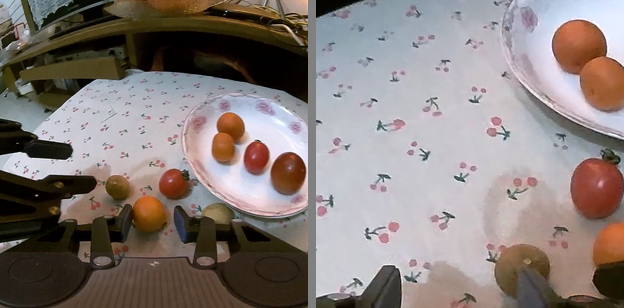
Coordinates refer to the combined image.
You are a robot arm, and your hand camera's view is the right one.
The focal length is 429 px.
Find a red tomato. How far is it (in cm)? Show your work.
Pixel: (597, 188)
Edge pixels: (597, 158), (597, 219)
Apparent span = 219 − 158 = 61 px
Physical span ≈ 3.1 cm
Depth = focal length × physical span / apparent span = 429 × 3.1 / 61 = 21.8 cm
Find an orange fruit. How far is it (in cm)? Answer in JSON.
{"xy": [621, 241], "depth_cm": 17.6}
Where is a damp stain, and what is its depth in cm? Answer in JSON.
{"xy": [438, 296], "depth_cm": 20.1}
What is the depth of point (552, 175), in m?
0.234
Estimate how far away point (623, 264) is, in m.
0.162
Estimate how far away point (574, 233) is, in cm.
21.3
